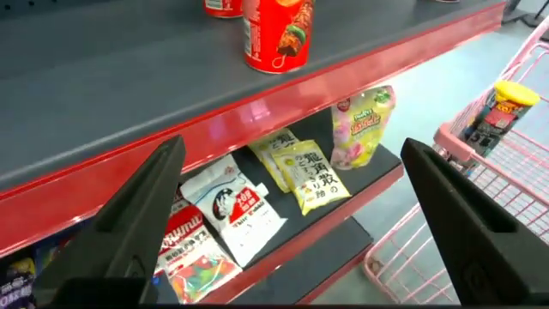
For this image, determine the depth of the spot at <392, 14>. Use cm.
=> roughly 38.9 centimeters
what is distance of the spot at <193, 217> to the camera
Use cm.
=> roughly 58.4 centimeters
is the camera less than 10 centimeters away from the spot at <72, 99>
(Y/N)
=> N
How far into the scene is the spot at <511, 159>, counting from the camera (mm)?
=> roughly 1293 millimeters
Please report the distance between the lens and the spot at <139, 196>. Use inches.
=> roughly 4.0 inches
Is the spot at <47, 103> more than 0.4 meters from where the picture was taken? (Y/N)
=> N
